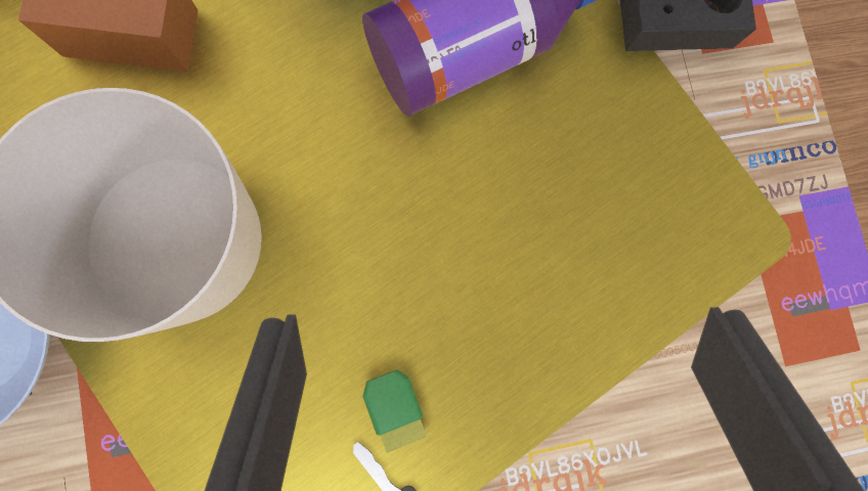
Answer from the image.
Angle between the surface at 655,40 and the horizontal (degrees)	90
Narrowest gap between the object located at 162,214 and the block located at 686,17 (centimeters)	23.3
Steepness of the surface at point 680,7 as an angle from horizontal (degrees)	0
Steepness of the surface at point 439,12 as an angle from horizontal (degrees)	4
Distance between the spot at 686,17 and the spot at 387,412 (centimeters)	27.4
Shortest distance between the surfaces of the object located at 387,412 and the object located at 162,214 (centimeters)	8.2
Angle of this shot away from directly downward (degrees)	9
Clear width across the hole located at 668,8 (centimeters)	0.6
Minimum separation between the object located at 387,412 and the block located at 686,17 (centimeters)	23.1
